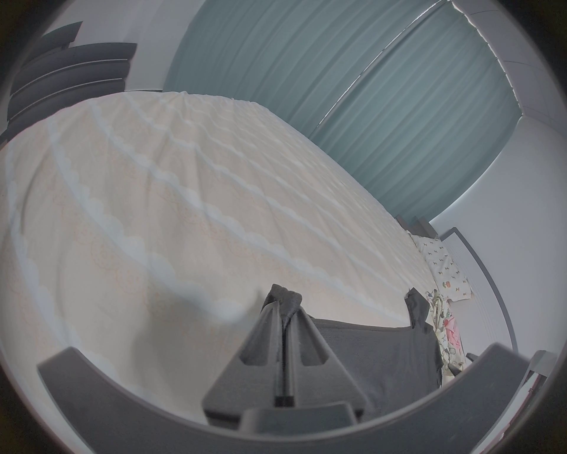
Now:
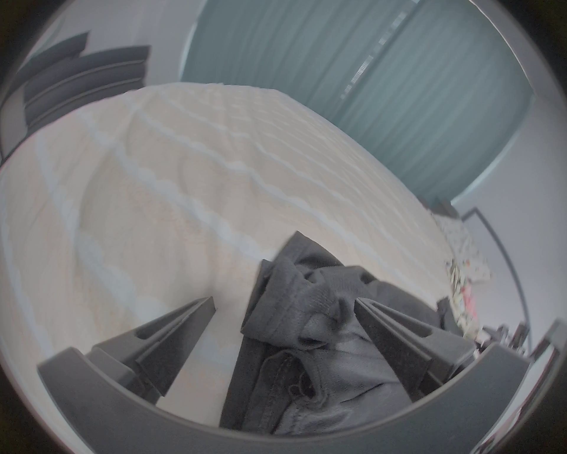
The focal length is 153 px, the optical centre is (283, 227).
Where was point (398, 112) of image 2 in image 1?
[381, 132]
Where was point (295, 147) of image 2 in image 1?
[256, 183]
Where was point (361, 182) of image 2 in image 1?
[343, 222]
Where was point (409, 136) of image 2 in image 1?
[391, 156]
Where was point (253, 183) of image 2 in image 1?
[159, 281]
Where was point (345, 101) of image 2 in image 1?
[328, 118]
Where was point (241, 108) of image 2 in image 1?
[196, 125]
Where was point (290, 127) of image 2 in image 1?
[258, 150]
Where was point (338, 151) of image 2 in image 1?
[317, 179]
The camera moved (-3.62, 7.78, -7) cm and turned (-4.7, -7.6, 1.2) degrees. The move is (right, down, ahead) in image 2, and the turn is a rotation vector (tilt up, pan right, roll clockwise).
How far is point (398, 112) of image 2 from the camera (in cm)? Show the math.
Match in image 1: (381, 132)
Lens distortion: too large to triangulate
Depth ≈ 91.3 cm
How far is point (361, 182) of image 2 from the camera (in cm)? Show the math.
Match in image 1: (343, 222)
Lens distortion: too large to triangulate
Depth ≈ 36.1 cm
